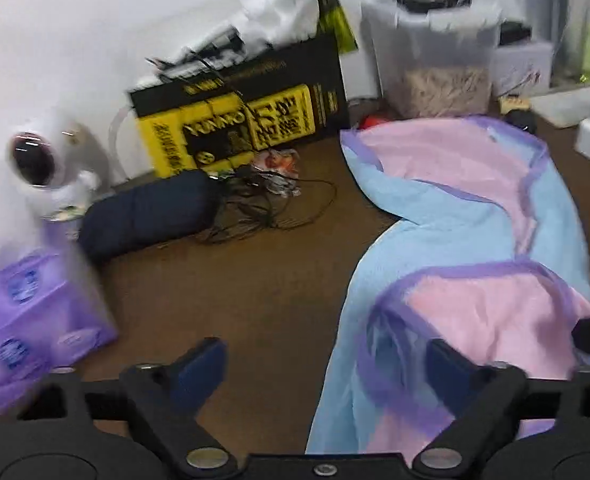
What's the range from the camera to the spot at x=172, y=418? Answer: Around 7.0 centimeters.
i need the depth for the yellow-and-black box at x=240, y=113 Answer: Around 35.7 centimeters.
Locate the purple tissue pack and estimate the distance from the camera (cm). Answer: x=22, y=316, 21.4 centimeters
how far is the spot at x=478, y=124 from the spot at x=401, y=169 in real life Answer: Around 10.5 centimeters.
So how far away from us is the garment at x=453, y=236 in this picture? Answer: Around 27.1 centimeters.
